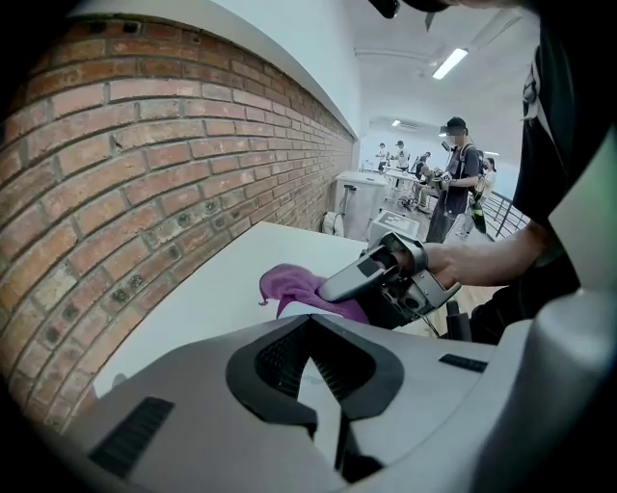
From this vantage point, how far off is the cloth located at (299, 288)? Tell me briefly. It's about 15.6 cm away.
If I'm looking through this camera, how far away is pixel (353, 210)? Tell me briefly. Roughly 261.6 cm from the viewpoint.
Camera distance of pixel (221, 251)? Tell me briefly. 46.1 cm, roughly.
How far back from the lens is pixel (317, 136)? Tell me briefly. Maybe 104.6 cm.
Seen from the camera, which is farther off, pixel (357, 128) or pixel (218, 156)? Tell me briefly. That would be pixel (357, 128).
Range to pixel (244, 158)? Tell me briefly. Looks like 46.6 cm.
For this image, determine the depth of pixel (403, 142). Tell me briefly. About 295.9 cm from the camera.
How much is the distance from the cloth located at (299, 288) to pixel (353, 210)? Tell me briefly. 270.0 cm
